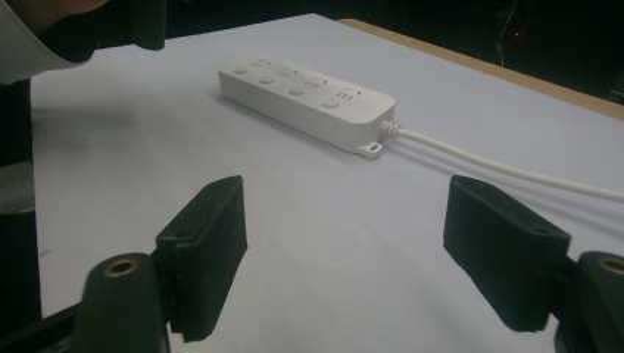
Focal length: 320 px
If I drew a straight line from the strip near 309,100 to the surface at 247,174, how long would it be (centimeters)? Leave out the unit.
9.3

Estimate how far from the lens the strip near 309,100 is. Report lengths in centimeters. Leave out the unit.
29.9

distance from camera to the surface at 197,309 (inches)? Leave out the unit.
2.7

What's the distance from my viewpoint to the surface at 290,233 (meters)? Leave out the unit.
0.214

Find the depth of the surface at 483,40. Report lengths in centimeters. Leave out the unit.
167.3

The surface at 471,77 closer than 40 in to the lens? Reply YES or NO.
YES.

